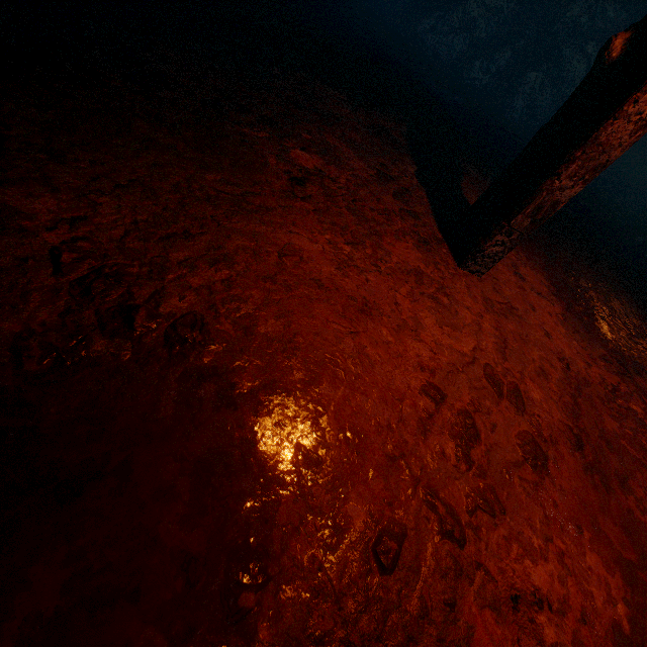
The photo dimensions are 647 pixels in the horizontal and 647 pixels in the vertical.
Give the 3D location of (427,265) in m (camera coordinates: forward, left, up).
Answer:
(2.36, -0.76, 0.42)

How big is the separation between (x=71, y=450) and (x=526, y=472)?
188 cm

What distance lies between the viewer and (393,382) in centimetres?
149

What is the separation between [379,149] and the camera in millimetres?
3293

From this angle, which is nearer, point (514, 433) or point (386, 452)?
point (386, 452)

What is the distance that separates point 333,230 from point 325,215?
0.17 m

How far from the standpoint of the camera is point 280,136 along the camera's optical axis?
259 centimetres

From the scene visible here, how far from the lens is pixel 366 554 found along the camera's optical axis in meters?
1.08

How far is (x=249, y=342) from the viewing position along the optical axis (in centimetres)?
127

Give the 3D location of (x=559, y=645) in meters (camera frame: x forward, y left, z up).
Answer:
(1.19, -0.87, -1.19)

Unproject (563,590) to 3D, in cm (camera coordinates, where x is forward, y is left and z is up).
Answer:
(131, -97, -108)

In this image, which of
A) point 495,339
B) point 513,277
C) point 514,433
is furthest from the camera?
point 513,277

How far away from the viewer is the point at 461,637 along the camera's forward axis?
1055 mm

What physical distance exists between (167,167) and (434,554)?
219 centimetres

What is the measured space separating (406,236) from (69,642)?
8.44ft

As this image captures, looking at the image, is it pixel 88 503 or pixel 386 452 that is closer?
pixel 88 503

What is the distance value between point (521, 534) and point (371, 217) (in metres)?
2.06

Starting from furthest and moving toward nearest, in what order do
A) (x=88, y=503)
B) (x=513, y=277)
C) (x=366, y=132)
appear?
(x=366, y=132) > (x=513, y=277) > (x=88, y=503)

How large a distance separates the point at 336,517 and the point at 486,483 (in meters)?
0.77

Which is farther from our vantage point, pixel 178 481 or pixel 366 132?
pixel 366 132

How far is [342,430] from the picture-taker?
1.25 m

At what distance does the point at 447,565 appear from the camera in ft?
3.81

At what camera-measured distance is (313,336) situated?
1419 mm
